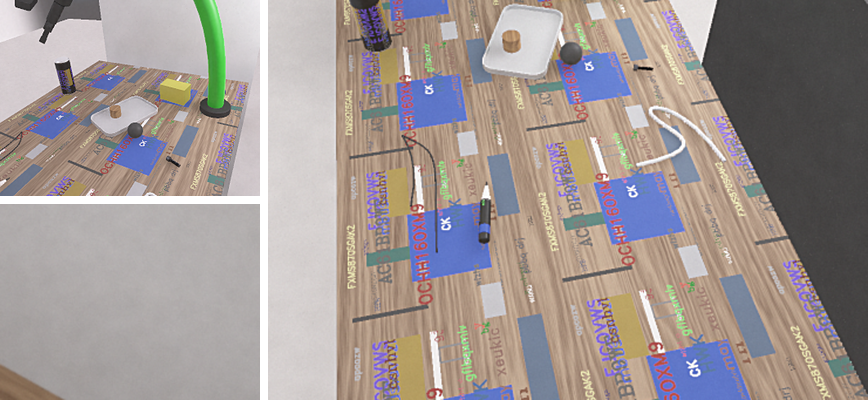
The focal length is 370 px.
In this picture, how far from the camera is the spot at (89, 315)?
1.34 meters
How far off is the spot at (84, 396) from whoever took this picture?
1.21 meters
Given the spot at (129, 371) and the spot at (168, 204), return the one farther from the camera.
the spot at (168, 204)
distance camera the spot at (90, 235)
1.48 meters
